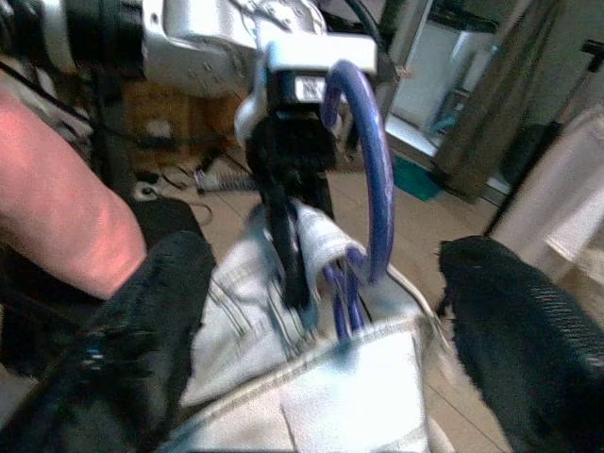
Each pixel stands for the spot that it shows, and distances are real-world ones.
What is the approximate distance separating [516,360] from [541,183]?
3.274ft

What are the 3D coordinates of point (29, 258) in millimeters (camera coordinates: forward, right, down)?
(582, -418, 54)

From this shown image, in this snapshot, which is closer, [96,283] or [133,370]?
[133,370]

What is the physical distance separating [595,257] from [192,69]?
92.3cm

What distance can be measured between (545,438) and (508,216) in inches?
39.03

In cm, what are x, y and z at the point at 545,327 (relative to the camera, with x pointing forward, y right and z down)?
(6.3, 4.0, 1.7)

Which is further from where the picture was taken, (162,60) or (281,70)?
(162,60)

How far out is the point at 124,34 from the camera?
0.787 feet

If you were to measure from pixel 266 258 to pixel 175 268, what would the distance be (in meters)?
0.138

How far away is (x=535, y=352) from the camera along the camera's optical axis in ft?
0.210

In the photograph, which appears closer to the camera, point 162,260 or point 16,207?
point 162,260

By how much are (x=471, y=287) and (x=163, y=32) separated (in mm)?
238

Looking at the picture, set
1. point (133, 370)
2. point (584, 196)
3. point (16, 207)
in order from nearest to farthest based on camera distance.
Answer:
point (133, 370)
point (16, 207)
point (584, 196)

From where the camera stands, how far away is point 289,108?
0.192 metres

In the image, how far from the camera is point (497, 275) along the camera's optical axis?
78 millimetres

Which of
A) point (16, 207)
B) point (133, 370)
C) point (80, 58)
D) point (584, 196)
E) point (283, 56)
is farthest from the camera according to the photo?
point (584, 196)

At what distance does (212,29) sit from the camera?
232 millimetres

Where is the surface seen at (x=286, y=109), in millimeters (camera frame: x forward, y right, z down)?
(197, -8, -58)

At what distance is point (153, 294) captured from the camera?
0.070m

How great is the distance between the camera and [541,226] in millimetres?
845

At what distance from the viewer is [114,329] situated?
0.061 metres

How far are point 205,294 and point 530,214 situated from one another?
0.987 metres

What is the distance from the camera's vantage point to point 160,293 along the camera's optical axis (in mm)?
72
